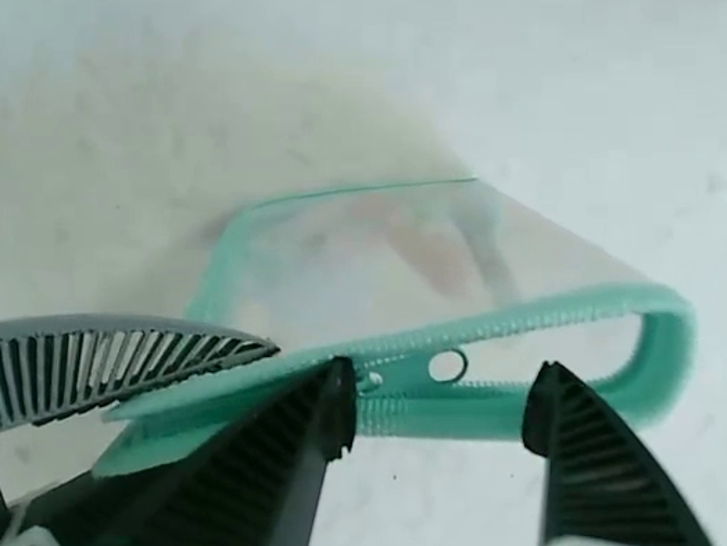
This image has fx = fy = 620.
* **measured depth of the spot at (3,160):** 30 cm
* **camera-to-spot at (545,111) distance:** 31 cm
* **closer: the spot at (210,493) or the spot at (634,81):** the spot at (210,493)
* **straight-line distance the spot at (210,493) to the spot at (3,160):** 26 cm
